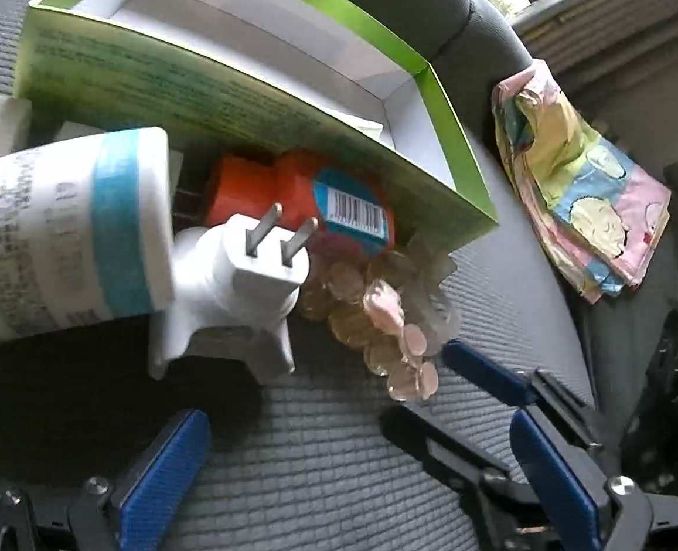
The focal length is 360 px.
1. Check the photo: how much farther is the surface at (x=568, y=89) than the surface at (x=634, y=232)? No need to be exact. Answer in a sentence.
Compared with the surface at (x=634, y=232), the surface at (x=568, y=89) is farther from the lens by 414 millimeters.
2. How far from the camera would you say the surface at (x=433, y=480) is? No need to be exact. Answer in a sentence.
Along the camera's viewing axis, the surface at (x=433, y=480) is 177 millimeters out.
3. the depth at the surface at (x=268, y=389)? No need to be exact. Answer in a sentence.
Relative to the camera, the surface at (x=268, y=389) sits at a depth of 143 millimeters.
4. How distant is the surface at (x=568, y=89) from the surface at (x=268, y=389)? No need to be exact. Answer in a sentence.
The surface at (x=268, y=389) and the surface at (x=568, y=89) sit about 1513 millimeters from each other.
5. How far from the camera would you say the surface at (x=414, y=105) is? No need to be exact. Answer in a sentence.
The distance between the lens and the surface at (x=414, y=105) is 315 millimeters.
